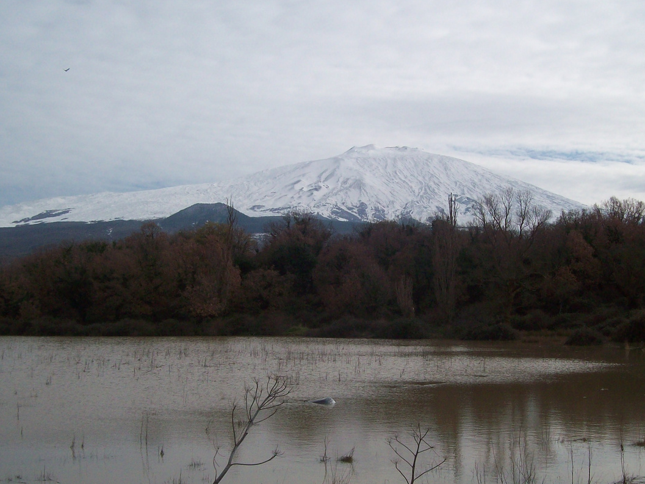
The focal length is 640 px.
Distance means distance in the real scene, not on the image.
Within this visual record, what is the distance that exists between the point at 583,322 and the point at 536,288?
190 inches

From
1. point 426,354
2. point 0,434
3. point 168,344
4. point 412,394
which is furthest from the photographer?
point 168,344

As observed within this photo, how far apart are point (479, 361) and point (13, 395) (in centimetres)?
1605

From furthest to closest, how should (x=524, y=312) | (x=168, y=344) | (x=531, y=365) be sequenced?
(x=524, y=312) → (x=168, y=344) → (x=531, y=365)

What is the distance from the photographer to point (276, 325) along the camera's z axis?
1765 inches

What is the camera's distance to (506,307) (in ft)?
135

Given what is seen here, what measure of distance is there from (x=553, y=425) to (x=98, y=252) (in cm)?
4466

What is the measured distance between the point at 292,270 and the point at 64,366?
31487 mm

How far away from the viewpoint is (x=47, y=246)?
52015mm

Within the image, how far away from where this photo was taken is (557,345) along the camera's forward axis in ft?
107

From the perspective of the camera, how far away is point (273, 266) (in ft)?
170

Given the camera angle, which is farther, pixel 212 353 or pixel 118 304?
pixel 118 304

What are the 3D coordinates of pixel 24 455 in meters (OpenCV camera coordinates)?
(-4.27, 3.07, 9.34)

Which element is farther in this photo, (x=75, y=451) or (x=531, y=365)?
(x=531, y=365)

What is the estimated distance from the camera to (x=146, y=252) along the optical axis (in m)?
48.1

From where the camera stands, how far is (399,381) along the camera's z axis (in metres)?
18.0

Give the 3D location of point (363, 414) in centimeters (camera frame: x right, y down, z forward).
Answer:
(82, 342, 1258)

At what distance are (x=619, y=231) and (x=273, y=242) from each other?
90.7 feet

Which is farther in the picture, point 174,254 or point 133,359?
point 174,254

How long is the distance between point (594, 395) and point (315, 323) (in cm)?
3229

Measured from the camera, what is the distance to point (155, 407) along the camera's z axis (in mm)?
13366

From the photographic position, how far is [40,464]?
8.81m

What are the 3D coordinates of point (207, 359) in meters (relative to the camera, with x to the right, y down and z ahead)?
(-4.30, 4.42, 24.13)
